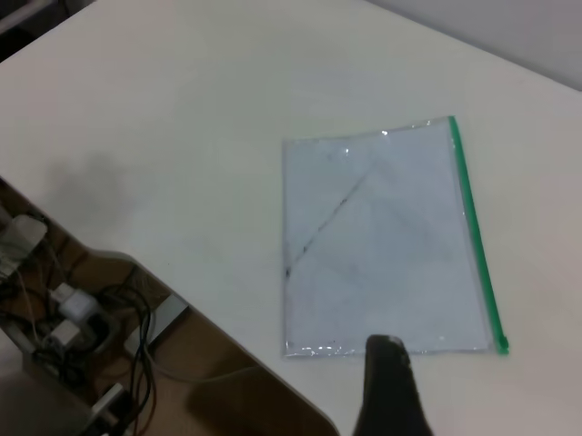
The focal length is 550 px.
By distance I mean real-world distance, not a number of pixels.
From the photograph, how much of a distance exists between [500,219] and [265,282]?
0.28 meters

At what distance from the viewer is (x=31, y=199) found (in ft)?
2.37

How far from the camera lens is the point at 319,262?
638mm

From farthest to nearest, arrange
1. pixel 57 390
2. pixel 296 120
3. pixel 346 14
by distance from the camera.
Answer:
1. pixel 57 390
2. pixel 346 14
3. pixel 296 120

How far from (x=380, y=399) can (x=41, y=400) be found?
1.18 metres

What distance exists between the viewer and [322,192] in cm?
69.2

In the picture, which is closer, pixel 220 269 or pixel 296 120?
pixel 220 269

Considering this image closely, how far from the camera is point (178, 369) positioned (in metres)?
1.35

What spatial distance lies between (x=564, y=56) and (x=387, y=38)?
0.804 feet

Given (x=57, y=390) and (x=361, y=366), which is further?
(x=57, y=390)

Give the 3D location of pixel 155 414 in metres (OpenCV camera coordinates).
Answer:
(-0.304, 0.449, 1.299)

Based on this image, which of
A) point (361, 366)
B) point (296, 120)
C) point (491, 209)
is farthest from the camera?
point (296, 120)

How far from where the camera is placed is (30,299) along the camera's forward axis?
58.37 inches

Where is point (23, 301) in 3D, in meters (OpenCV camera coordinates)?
(-0.698, 0.209, 1.480)

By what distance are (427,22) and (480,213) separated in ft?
1.20

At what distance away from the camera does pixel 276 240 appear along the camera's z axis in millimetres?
661

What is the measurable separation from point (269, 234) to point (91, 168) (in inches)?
10.53

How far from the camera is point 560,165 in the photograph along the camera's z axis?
0.69 m

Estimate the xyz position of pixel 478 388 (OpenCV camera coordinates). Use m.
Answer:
(0.190, 0.164, 0.550)

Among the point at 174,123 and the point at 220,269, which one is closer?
the point at 220,269

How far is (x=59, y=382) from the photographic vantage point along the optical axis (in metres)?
1.27

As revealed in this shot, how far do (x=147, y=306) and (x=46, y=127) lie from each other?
743mm

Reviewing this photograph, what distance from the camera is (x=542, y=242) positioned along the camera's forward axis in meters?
0.63
